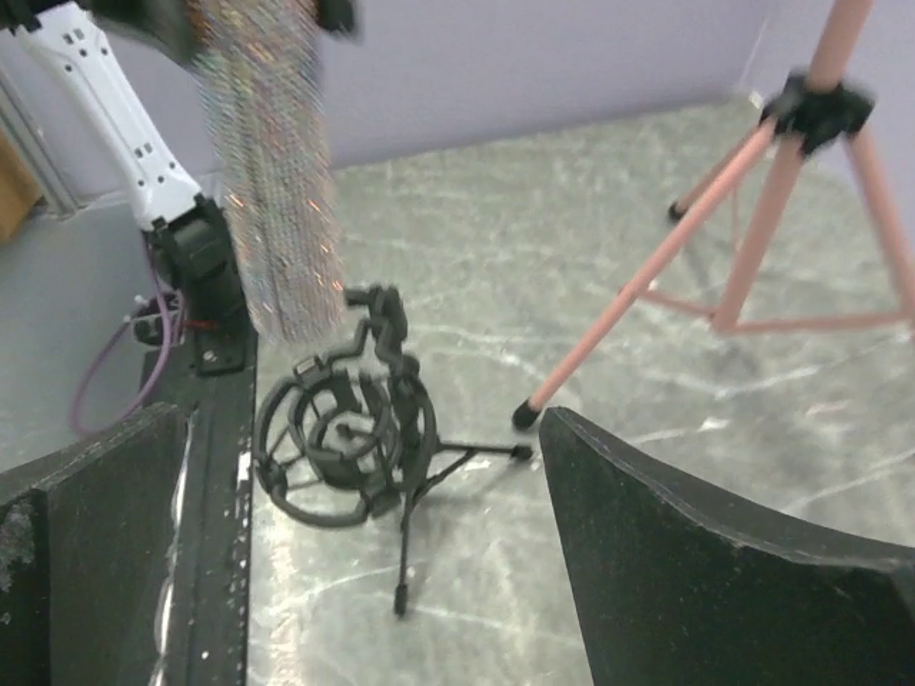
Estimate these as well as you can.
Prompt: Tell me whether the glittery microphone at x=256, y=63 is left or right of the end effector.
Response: Left.

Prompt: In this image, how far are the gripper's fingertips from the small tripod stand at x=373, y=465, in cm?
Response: 17.7cm.

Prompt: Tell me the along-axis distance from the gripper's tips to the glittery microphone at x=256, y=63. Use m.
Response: 0.087m.

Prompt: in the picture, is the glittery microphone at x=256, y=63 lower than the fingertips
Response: No.

